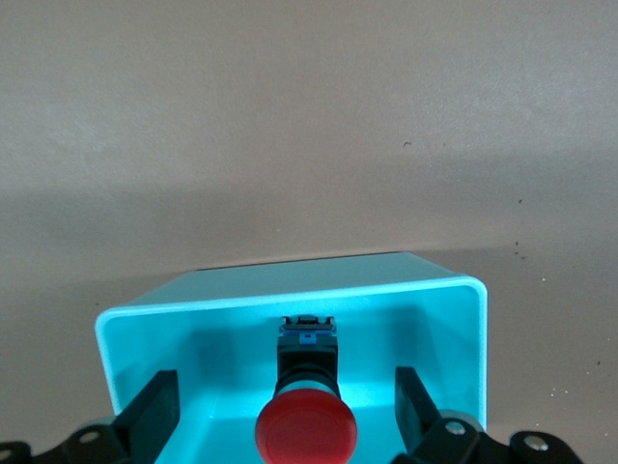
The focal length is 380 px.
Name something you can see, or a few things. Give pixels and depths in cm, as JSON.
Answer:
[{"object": "red button", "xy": [305, 425], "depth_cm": 13.4}]

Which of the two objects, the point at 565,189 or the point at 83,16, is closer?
the point at 83,16

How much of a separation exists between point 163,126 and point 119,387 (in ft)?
0.403

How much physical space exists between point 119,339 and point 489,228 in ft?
0.608

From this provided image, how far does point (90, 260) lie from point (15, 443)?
11.4 centimetres

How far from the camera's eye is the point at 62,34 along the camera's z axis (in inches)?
7.06

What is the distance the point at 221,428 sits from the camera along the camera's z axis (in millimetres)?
213

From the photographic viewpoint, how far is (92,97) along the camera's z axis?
0.608 ft

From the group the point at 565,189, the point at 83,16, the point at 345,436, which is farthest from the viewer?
the point at 565,189

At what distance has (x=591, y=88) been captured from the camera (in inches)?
7.41

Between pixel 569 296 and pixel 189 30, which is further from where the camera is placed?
pixel 569 296

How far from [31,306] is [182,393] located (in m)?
0.099

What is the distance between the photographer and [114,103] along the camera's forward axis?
186mm

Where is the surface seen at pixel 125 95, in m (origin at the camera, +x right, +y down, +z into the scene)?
(-0.093, -0.070, 0.185)

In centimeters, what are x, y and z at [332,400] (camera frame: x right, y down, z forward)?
(0.8, 6.0, 13.6)

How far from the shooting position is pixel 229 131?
19.0 cm

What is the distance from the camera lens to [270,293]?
14.0 cm

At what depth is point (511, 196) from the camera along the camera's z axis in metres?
0.199
